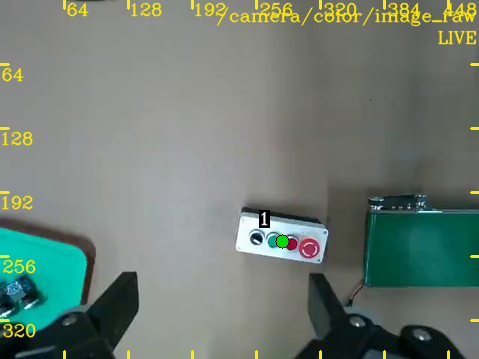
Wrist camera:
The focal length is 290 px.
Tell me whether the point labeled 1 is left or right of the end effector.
Right.
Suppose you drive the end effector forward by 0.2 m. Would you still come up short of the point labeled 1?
Yes.
